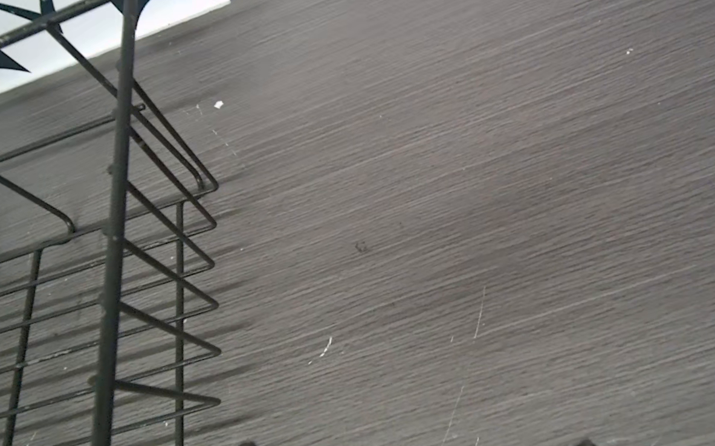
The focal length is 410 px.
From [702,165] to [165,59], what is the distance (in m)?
0.43

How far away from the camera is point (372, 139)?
0.29 meters

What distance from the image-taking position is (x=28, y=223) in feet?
1.22

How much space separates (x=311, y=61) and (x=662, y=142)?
0.861 feet

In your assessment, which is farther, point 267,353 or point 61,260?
point 61,260

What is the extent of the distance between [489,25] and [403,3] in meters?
0.08

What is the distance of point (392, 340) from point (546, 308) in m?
0.09

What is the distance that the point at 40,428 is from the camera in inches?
11.52

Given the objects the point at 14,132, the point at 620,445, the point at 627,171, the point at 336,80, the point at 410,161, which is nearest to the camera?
the point at 620,445

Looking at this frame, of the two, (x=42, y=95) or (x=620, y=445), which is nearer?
(x=620, y=445)

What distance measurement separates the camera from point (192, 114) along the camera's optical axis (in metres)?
0.36

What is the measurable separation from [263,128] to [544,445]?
10.90 inches

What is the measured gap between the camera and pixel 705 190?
0.671ft

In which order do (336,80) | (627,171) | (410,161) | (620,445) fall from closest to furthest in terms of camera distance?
(620,445), (627,171), (410,161), (336,80)

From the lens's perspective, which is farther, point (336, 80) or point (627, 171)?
point (336, 80)

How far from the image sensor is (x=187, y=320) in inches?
11.29

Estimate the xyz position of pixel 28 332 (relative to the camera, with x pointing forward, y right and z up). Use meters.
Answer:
(0.328, -0.229, -0.073)

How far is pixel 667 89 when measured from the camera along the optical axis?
9.18 inches

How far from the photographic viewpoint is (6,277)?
355mm

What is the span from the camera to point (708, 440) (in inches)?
6.52

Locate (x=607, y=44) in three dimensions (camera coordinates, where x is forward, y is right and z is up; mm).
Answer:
(259, 173, 116)

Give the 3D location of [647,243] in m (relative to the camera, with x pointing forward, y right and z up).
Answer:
(0.206, 0.163, -0.011)

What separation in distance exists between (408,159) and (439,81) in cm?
6.4
